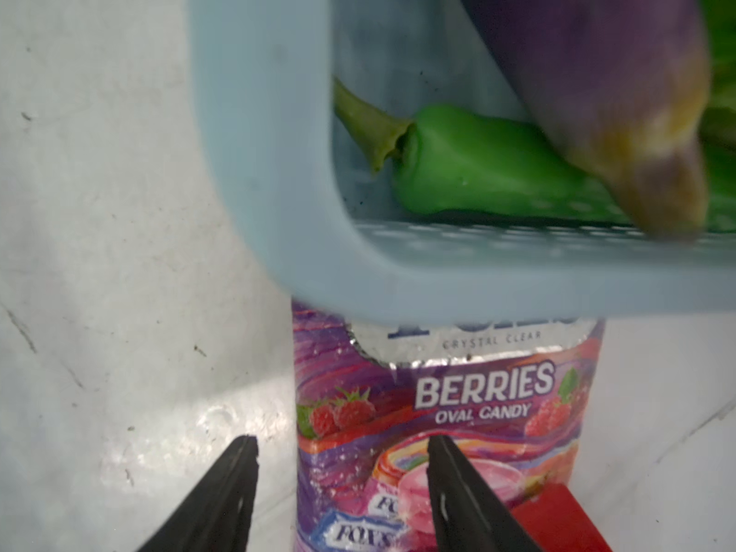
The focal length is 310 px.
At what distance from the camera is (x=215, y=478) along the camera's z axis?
7.1cm

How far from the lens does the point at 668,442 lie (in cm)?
19.4

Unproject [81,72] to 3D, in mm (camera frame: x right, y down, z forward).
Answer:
(-83, -55, 82)

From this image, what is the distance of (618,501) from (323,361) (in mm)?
207

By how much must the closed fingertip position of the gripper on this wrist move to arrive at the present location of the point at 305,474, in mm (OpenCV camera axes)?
(-14, 14, 12)

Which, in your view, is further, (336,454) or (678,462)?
(678,462)

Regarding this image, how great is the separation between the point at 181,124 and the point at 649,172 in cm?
12.3

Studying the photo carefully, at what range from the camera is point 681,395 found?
0.622 ft

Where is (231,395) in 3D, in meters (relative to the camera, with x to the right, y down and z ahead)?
(-0.052, 0.042, 0.111)

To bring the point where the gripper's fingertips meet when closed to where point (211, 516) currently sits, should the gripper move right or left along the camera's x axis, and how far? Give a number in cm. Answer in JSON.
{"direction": "left", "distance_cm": 2.5}

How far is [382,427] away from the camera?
0.346 ft

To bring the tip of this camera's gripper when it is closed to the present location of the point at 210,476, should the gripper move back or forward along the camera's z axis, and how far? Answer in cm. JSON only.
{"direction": "back", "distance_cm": 2.3}

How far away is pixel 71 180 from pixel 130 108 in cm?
2.7

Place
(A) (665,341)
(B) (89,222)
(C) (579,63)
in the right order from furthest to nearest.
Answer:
(A) (665,341), (B) (89,222), (C) (579,63)

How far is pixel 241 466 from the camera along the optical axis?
7.6cm

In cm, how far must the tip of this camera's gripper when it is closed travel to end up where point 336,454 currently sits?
1.3

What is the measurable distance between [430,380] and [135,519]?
11.9 centimetres

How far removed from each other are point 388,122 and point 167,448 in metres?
0.127

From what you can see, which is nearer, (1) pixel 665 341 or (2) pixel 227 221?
(2) pixel 227 221

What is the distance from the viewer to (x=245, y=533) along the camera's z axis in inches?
3.19

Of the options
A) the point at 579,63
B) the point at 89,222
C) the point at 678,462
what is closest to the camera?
the point at 579,63

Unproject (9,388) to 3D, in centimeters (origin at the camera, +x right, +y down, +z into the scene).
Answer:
(-11.4, 3.4, 8.8)

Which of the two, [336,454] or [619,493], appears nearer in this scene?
[336,454]

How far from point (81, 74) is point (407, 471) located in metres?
0.158

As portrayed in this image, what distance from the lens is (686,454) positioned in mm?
200

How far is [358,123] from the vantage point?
3.31 inches

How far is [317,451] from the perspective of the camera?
0.339 ft
